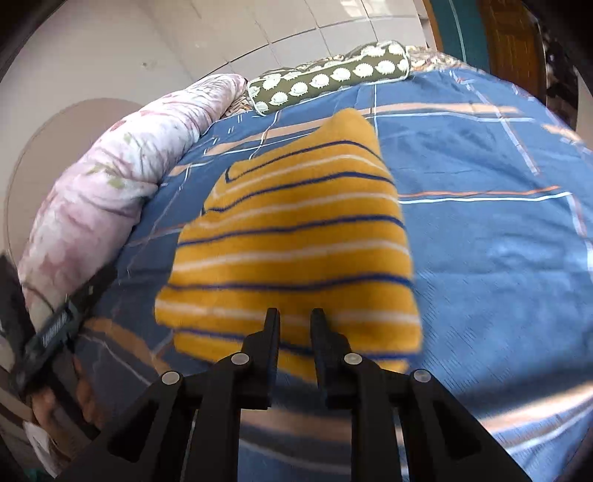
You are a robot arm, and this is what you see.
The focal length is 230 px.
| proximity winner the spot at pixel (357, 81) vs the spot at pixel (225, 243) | the spot at pixel (225, 243) |
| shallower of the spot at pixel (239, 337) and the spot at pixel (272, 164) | the spot at pixel (239, 337) |
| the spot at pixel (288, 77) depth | 409 millimetres |
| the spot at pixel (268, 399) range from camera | 65 millimetres |
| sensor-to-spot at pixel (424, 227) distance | 166 millimetres |
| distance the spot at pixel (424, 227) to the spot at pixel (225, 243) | 162 millimetres |
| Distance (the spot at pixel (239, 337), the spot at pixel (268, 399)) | 80 millimetres |
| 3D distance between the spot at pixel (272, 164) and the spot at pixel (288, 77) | 378 millimetres |
